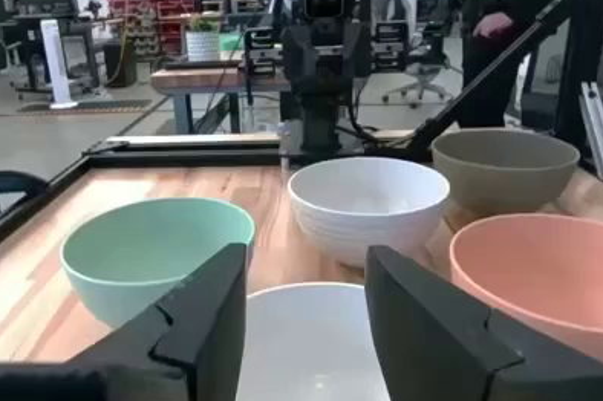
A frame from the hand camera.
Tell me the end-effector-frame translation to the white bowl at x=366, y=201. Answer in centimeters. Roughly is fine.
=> It's 9 cm right, 14 cm down and 40 cm forward.
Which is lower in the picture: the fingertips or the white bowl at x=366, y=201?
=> In the picture, the fingertips appear lower than the white bowl at x=366, y=201.
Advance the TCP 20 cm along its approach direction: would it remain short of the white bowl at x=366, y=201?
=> yes
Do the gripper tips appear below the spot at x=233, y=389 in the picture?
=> No.
